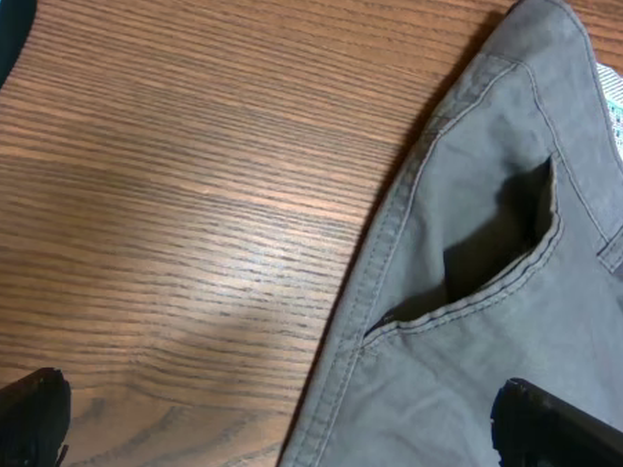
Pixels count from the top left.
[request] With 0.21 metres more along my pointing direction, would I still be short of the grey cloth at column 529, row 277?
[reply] nope
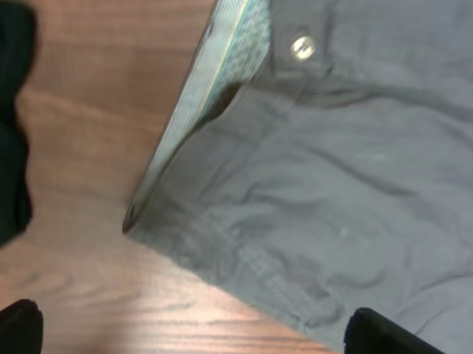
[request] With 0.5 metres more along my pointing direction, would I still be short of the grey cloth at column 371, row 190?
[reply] nope
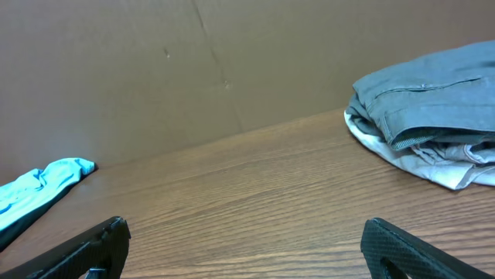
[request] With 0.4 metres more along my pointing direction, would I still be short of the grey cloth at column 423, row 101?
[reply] nope
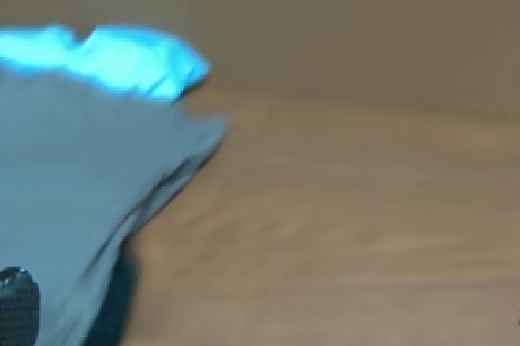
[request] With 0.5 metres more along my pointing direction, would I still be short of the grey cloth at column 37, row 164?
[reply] nope
